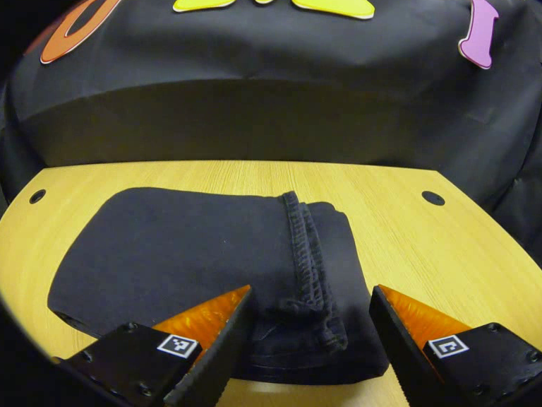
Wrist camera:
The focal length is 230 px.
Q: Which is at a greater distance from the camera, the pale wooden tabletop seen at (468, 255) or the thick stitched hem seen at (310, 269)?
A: the pale wooden tabletop
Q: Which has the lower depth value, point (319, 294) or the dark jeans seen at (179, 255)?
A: point (319, 294)
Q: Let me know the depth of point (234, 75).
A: about 30.3 cm
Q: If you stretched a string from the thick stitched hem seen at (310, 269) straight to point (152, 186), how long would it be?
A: about 27.8 cm
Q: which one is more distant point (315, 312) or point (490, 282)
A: point (490, 282)
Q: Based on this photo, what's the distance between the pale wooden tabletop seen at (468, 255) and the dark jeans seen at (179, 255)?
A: about 32.6 cm
